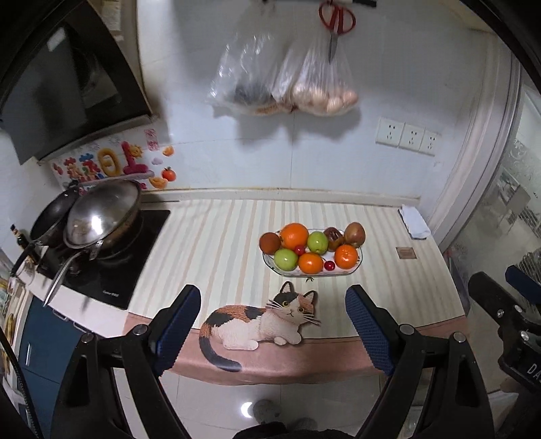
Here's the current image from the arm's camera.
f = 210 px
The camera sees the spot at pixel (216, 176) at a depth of 67.1 centimetres.
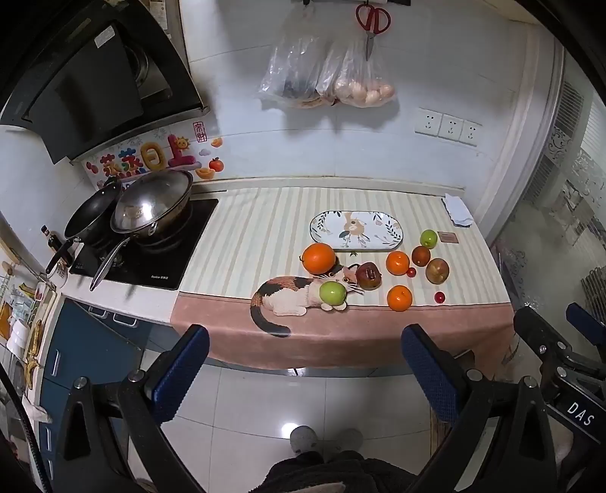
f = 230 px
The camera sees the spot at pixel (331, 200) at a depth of 77.0 centimetres.
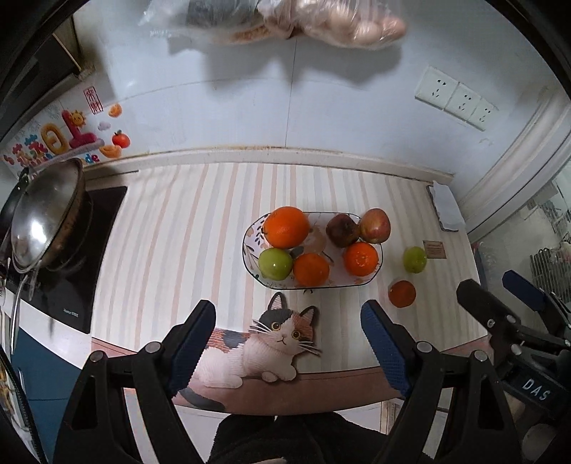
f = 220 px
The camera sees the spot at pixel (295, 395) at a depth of 30.8 centimetres.
